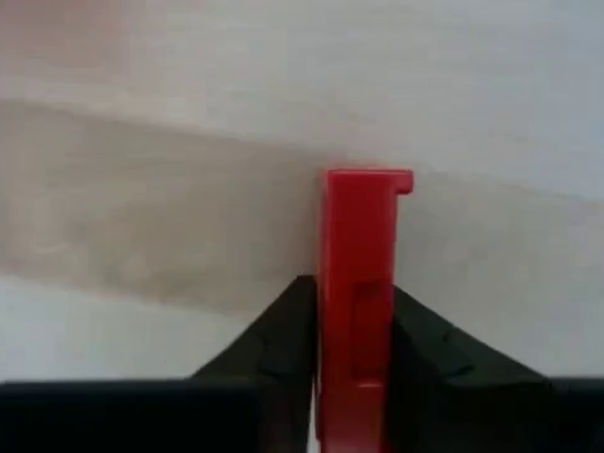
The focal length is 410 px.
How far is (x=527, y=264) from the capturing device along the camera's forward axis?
0.11 metres

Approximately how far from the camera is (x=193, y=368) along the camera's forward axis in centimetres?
12.1

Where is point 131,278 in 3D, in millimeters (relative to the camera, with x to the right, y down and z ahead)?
(-49, 15, 118)

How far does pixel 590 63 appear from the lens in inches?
4.04

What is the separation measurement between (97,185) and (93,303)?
35 millimetres

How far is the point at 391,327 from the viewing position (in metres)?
0.08

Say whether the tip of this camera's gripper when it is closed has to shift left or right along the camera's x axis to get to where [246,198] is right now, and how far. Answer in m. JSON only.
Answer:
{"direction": "left", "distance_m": 0.027}

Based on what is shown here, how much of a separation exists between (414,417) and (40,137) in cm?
11.6

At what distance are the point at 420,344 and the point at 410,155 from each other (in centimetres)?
5.7

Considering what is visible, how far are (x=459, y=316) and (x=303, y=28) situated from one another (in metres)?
0.09

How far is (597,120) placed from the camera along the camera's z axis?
0.10 meters

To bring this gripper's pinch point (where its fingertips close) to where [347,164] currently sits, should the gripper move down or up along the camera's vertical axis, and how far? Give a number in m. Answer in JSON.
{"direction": "up", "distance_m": 0.035}

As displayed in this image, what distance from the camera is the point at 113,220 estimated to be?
0.378 feet

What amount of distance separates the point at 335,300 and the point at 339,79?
0.195 feet

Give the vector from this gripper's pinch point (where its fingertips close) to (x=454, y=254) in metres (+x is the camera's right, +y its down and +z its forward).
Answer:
(0.031, -0.010, 0.003)

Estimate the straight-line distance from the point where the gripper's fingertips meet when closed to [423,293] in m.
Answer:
0.02

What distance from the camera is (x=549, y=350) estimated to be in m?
0.12

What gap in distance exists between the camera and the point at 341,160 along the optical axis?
0.11 m

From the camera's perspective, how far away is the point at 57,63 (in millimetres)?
109

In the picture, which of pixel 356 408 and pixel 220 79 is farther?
pixel 220 79

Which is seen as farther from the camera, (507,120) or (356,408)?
(507,120)

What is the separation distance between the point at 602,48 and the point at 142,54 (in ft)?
0.39

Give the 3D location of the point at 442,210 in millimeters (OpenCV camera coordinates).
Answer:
(38, -4, 111)

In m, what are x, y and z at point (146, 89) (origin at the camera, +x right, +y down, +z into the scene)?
(-0.041, -0.036, 0.109)
